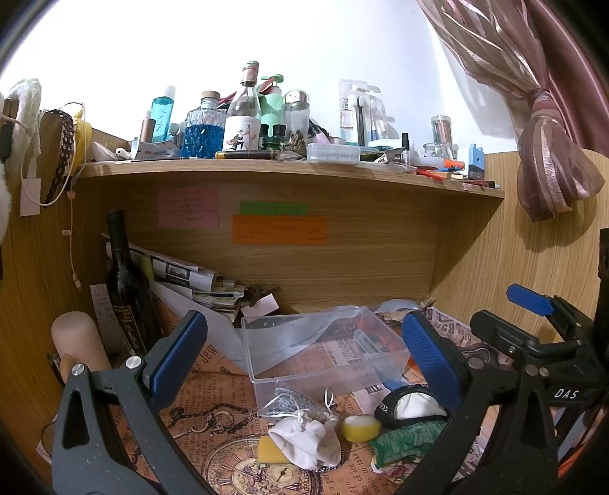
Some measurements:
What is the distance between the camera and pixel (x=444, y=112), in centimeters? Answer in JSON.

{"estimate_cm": 51.6}

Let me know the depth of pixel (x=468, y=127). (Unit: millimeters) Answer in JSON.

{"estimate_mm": 444}

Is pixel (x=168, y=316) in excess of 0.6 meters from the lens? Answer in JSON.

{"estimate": false}

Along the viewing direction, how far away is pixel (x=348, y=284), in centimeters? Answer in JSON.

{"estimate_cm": 55.0}

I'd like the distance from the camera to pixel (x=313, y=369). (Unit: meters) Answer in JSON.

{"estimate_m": 0.376}

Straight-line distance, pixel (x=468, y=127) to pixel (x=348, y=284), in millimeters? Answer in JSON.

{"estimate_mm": 530}

